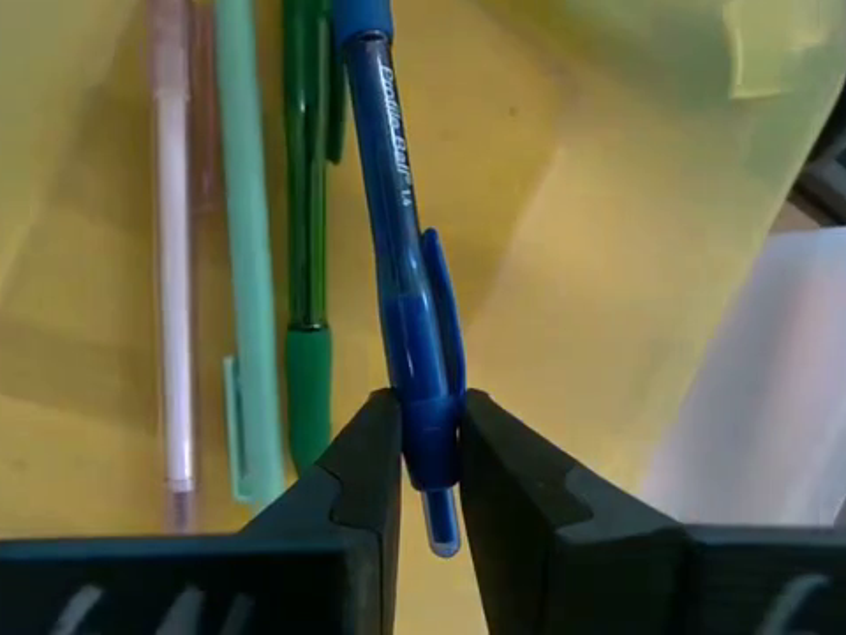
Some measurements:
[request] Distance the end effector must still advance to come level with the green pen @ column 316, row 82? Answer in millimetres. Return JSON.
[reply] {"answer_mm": 47}
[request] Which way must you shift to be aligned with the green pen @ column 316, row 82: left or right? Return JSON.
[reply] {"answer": "left"}
